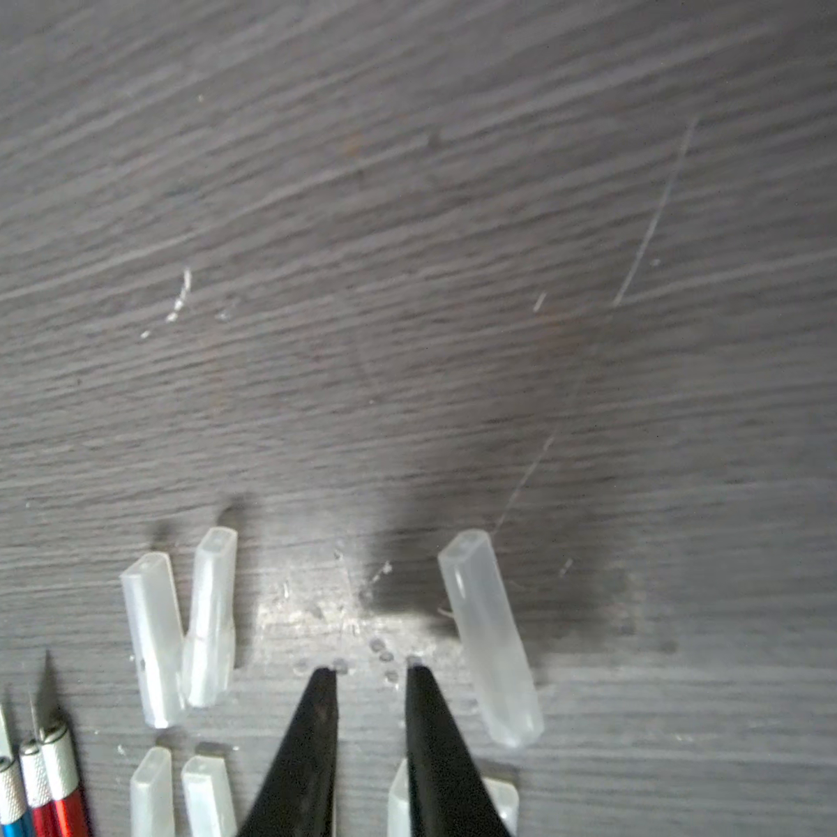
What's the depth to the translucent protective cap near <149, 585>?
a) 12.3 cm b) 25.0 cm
a
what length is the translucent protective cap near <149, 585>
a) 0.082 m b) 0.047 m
b
